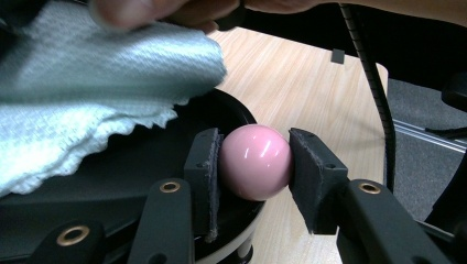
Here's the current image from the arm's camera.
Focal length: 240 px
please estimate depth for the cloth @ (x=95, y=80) ~3.5 in.
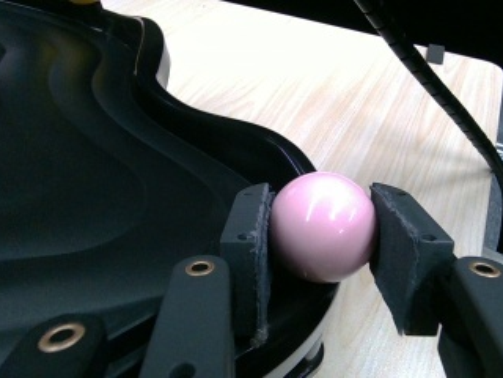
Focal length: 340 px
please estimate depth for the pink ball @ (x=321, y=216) ~3.5 in.
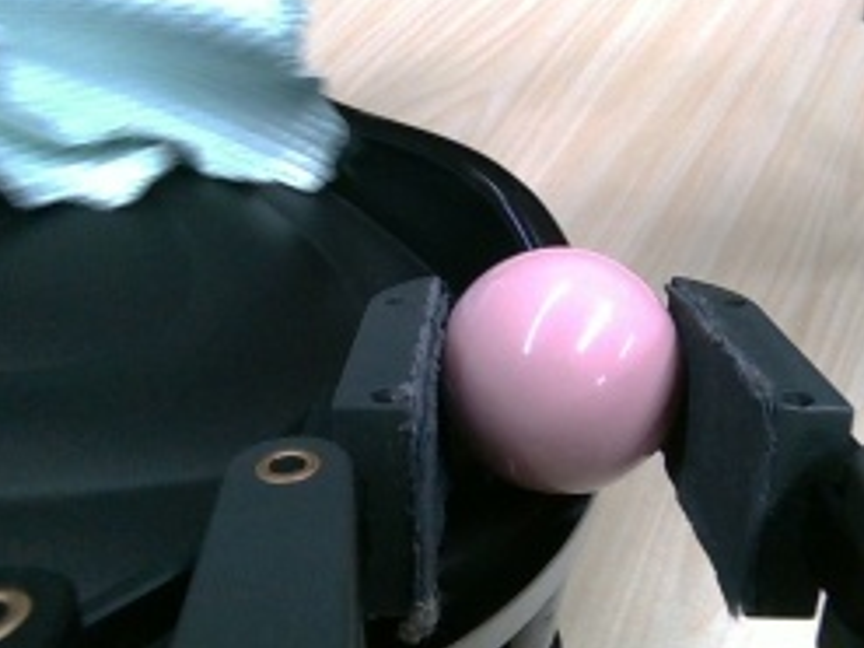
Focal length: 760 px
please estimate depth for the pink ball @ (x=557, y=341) ~3.5 in.
